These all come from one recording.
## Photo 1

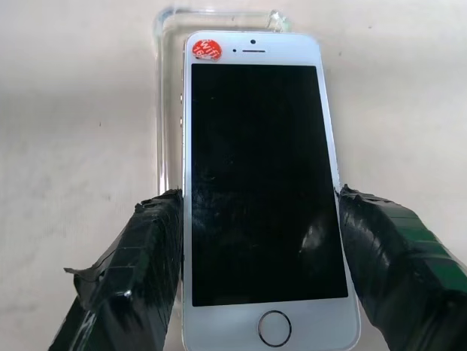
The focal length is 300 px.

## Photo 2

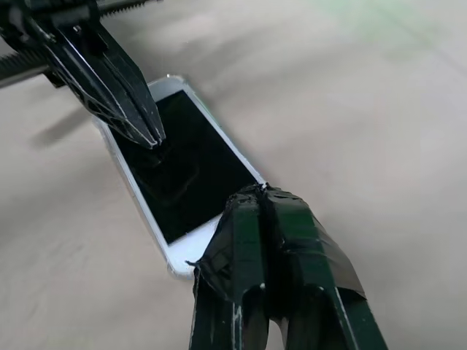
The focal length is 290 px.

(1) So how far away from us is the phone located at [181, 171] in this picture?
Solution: 15.1 centimeters.
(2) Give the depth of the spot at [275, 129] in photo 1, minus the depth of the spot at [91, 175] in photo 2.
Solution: -4.4 centimeters.
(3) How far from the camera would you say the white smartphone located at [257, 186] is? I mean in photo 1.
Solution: 10.2 centimeters.
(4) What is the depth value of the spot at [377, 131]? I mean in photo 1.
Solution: 13.0 centimeters.
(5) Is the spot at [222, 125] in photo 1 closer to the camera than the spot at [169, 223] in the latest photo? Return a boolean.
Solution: True
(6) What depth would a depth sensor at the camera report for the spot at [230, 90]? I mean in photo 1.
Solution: 11.2 centimeters.
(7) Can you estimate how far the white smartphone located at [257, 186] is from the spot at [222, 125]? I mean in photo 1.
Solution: 2.6 centimeters.
